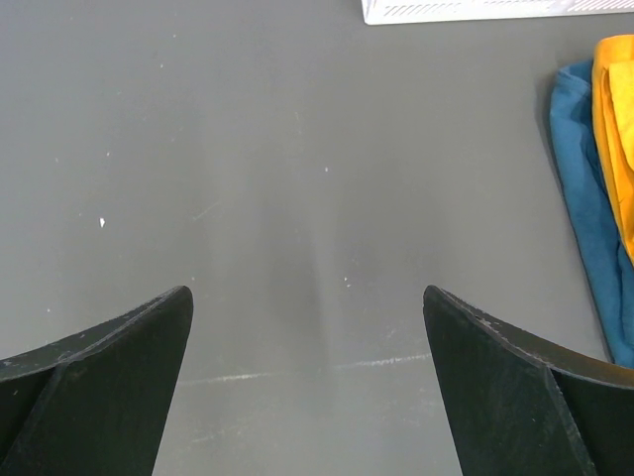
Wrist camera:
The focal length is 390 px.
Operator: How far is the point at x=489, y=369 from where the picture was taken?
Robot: 3.7 in, roughly.
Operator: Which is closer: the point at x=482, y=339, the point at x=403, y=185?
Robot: The point at x=482, y=339 is closer.
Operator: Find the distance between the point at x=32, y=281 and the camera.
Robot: Looks like 10.6 in.
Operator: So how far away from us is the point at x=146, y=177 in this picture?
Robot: Somewhere near 11.2 in.
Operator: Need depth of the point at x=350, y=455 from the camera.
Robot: Maybe 10.4 in.
